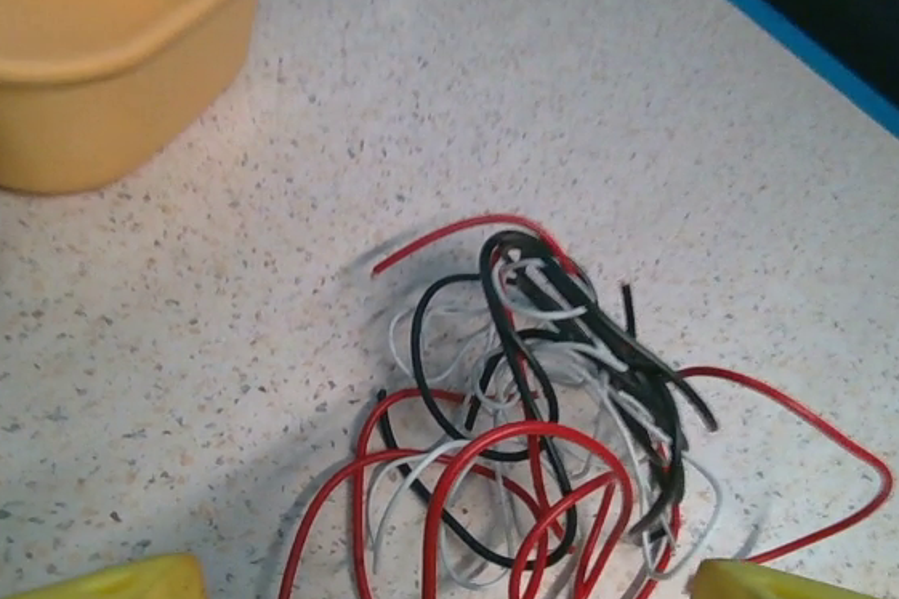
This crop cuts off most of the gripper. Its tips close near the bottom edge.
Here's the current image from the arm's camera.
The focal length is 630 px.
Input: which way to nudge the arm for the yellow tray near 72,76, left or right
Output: Left.
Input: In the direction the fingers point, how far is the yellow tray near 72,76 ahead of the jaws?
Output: About 122 mm.
